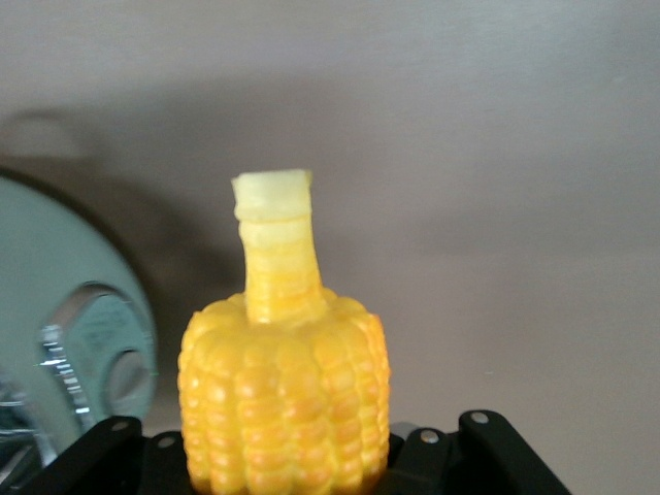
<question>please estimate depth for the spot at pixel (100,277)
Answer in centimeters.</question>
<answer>26.6 centimeters</answer>
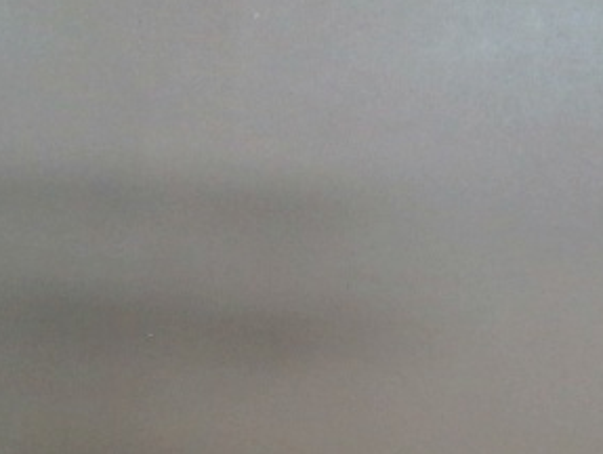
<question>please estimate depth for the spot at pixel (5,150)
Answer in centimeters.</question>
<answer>60.3 centimeters</answer>
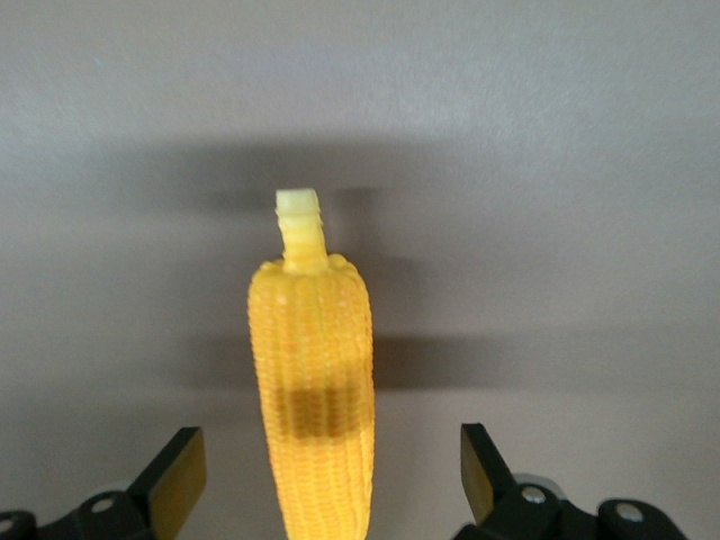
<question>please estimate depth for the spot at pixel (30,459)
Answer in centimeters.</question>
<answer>24.2 centimeters</answer>
